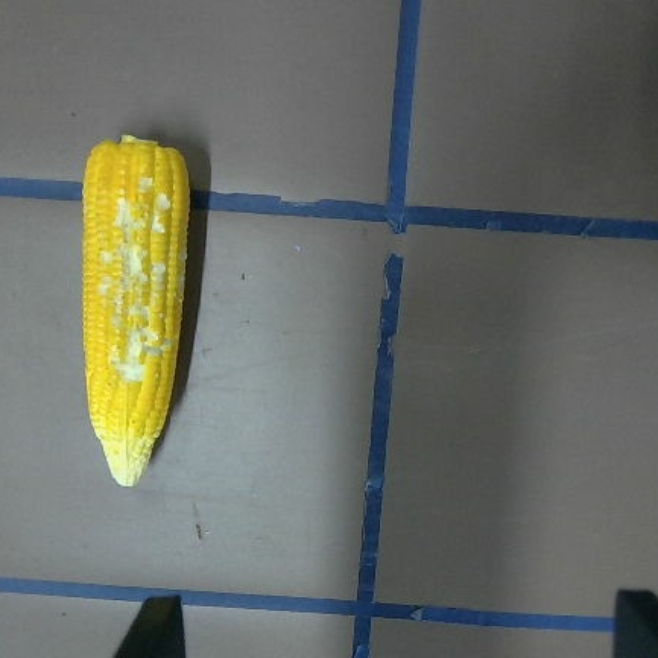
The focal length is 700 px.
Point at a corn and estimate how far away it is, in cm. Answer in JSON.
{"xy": [137, 183], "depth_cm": 32.9}
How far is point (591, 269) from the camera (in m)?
0.38
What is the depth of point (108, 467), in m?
0.38
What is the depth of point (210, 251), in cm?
38.2
